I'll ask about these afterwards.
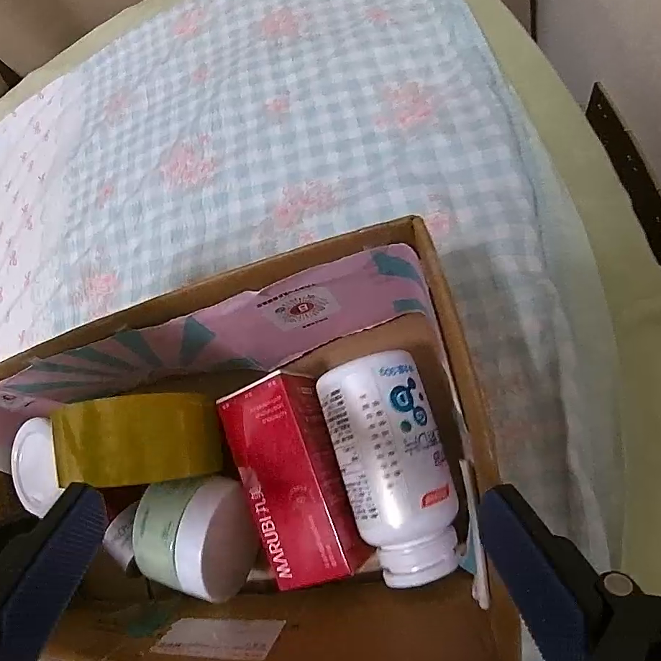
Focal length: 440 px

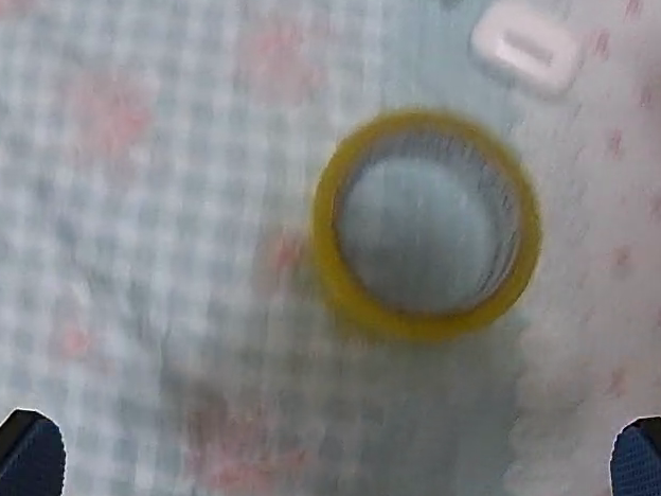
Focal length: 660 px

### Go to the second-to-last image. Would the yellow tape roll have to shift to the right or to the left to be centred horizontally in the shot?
Right.

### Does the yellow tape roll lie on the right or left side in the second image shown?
Right.

